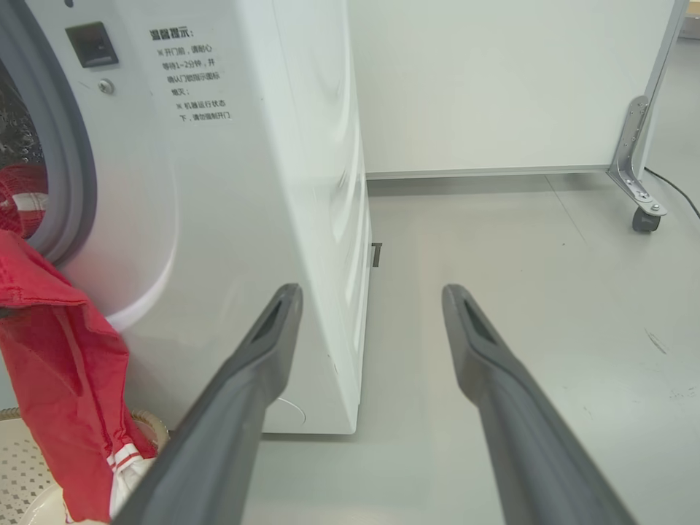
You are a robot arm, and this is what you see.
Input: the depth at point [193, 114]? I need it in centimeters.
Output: Roughly 19.5 centimetres.
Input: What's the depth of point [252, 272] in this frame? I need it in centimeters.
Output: Roughly 26.1 centimetres.
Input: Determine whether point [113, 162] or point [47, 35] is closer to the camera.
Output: Point [47, 35].
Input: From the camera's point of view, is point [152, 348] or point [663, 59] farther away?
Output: Point [663, 59].
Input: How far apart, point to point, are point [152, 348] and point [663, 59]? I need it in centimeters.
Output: Roughly 95.2 centimetres.
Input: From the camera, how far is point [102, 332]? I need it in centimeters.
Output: Roughly 29.4 centimetres.
